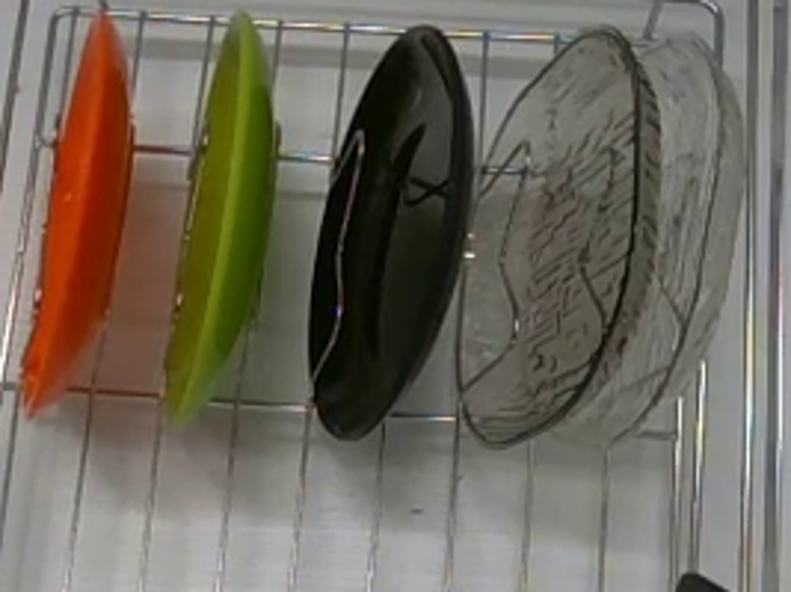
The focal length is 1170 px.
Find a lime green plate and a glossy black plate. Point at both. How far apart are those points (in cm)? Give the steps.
Lime green plate: pixel (217, 211), depth: about 36.9 cm
Glossy black plate: pixel (386, 235), depth: about 40.9 cm
Difference in the image plane: about 5.4 cm
Depth difference = 40.9 - 36.9 = 4.0 cm
Total distance = sqrt(difference in the image plane^2 + depth difference^2) = sqrt(5.4^2 + 4.0^2) = 6.7 cm
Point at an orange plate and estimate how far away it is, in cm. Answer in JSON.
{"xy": [75, 217], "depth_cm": 37.7}
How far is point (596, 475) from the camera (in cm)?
48.1
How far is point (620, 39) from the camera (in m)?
0.38
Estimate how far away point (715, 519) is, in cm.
47.6
